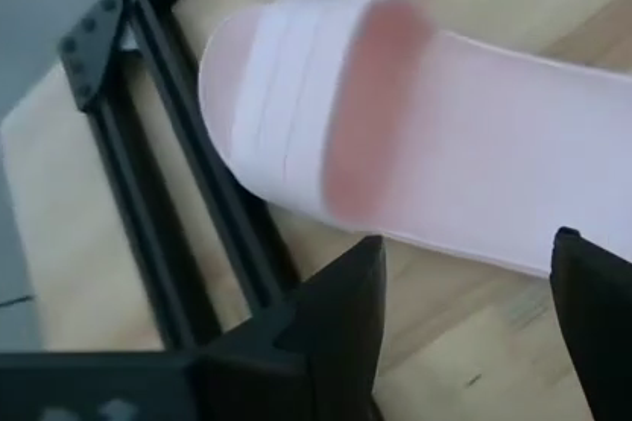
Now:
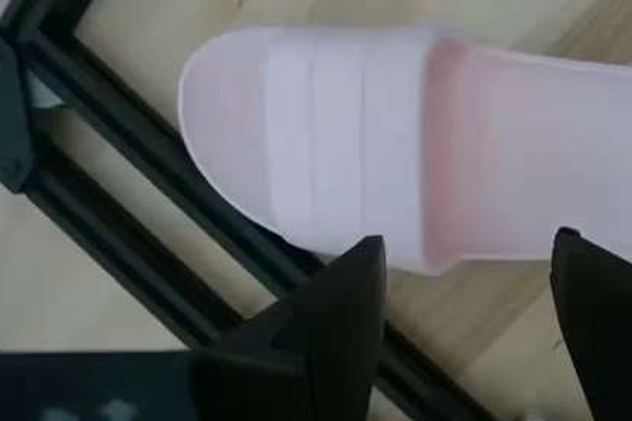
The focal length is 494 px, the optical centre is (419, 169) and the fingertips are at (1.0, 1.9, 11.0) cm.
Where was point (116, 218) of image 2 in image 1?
[136, 144]
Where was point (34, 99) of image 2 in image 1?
[122, 42]
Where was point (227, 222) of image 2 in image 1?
[205, 157]
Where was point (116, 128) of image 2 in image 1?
[165, 75]
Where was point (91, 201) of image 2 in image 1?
[124, 128]
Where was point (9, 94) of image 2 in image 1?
[107, 35]
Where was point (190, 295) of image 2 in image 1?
[157, 220]
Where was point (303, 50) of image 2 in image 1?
[286, 15]
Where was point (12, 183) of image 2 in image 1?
[80, 103]
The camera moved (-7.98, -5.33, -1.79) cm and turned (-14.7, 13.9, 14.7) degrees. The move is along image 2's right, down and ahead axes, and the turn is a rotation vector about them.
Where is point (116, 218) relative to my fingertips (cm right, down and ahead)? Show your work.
Same point in image 1: (136, 144)
Lens distortion: small
Corrected for the turn = (136, 144) rotated by (14.7, -13.9, -14.7) degrees = (-80, 105)
Parallax in x = -80 - 116 = -196 px
Pixels from centre = -80 - 419 = -499 px
Depth = (focal length * move right - pixels from centre * move ahead) / parallax = (494 * (-7.98) - (-499) * (-1.79)) / (-196) = (-3942.12 - 893.21) / (-196) = -4835.33 / (-196) = 24.7 cm
Right of the camera ~ -15.4 cm
Down from the camera ~ 2.5 cm
From the fingertips = (right, down, depth) - fingertips = (-15.4, 2.5, 24.7) - (1.0, 1.9, 11.0) = (-16.4, 0.6, 13.7) cm
Between the fingers? no
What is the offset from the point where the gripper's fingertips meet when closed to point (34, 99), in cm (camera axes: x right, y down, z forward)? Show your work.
Same point in image 1: (122, 42)
Lens distortion: small
Corrected for the turn = (122, 42) rotated by (14.7, -13.9, -14.7) degrees = (-170, -24)
Parallax in x = -170 - 34 = -204 px
Pixels from centre = -170 - 419 = -589 px
Depth = (focal length * move right - pixels from centre * move ahead) / parallax = (494 * (-7.98) - (-589) * (-1.79)) / (-204) = (-3942.12 - 1054.31) / (-204) = -4996.43 / (-204) = 24.5 cm
Right of the camera ~ -19.4 cm
Down from the camera ~ -3.5 cm
From the fingertips = (right, down, depth) - fingertips = (-19.4, -3.5, 24.5) - (1.0, 1.9, 11.0) = (-20.4, -5.4, 13.5) cm
Between the fingers? no
